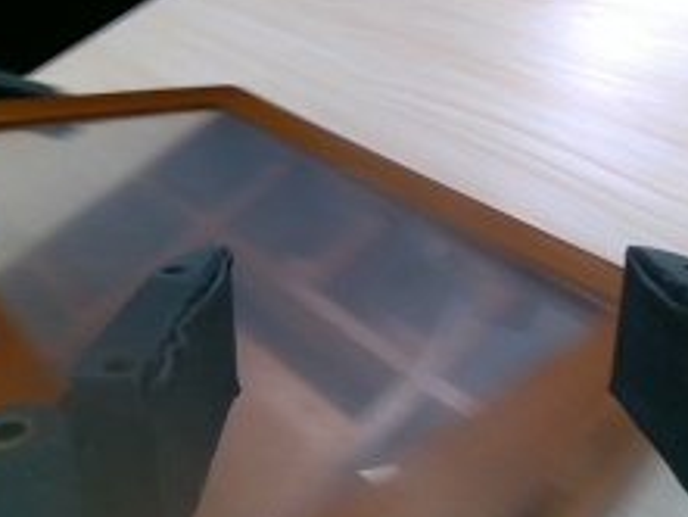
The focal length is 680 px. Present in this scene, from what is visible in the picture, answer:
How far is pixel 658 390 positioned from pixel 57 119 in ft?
0.911

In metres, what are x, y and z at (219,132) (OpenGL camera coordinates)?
(-0.059, 0.060, -0.324)

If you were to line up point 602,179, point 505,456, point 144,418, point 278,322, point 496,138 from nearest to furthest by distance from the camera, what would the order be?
point 144,418, point 505,456, point 278,322, point 602,179, point 496,138

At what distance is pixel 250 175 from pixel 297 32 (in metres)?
0.252

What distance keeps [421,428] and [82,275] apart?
11.5 centimetres

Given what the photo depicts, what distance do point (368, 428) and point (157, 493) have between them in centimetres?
10.2

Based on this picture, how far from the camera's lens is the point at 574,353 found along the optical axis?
0.193 meters

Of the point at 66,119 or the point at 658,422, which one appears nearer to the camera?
the point at 658,422

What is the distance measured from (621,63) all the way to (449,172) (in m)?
0.129

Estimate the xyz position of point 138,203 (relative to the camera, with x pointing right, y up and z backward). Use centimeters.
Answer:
(-7.7, 2.1, -25.7)

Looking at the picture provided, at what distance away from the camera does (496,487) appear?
0.473 ft

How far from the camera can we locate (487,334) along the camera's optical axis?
0.204m

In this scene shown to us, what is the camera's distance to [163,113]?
330 mm

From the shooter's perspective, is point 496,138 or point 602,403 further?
point 496,138

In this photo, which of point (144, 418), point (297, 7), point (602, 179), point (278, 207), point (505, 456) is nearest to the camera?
point (144, 418)

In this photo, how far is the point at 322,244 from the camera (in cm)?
24.4

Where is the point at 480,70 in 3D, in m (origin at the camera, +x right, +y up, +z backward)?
(0.086, 0.118, -0.419)

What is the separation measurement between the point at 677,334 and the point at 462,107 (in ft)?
1.093

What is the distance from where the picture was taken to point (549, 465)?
0.513 ft

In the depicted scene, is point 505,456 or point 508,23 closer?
point 505,456

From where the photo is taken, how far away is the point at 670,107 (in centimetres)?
35.9

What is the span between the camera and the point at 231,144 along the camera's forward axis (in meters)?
0.313

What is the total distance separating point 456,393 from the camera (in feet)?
0.589
